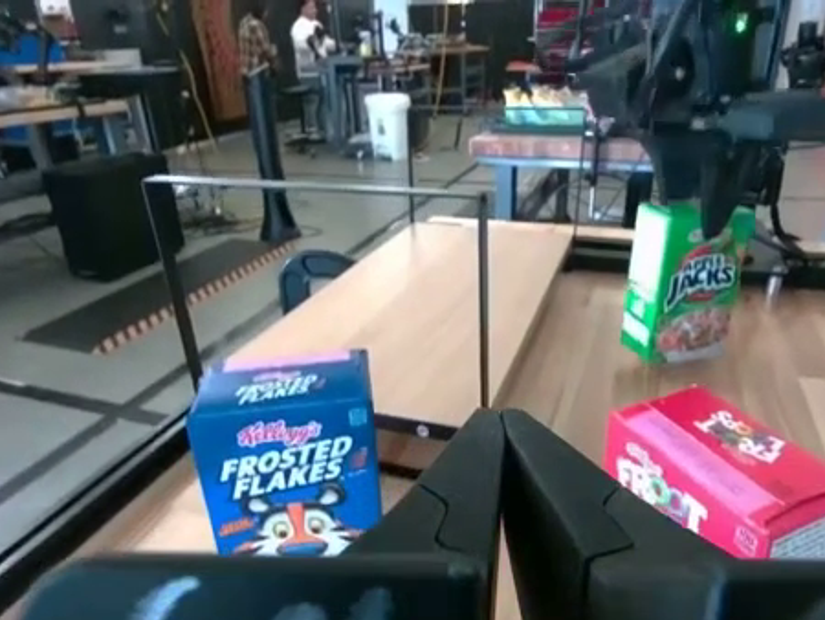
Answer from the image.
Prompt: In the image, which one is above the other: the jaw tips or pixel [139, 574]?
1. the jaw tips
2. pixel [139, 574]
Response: 1

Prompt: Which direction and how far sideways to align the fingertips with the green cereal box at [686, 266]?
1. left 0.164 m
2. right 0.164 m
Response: 2

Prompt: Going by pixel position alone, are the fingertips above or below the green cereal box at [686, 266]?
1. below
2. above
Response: 1

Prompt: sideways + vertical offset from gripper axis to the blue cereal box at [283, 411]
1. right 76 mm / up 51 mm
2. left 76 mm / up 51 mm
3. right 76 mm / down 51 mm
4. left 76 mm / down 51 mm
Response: 4

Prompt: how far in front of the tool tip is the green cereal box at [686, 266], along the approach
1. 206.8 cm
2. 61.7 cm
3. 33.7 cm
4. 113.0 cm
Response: 3

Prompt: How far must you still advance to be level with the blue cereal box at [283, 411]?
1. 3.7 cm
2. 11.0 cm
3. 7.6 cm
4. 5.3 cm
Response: 2

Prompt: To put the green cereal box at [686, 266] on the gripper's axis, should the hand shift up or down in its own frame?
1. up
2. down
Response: 2

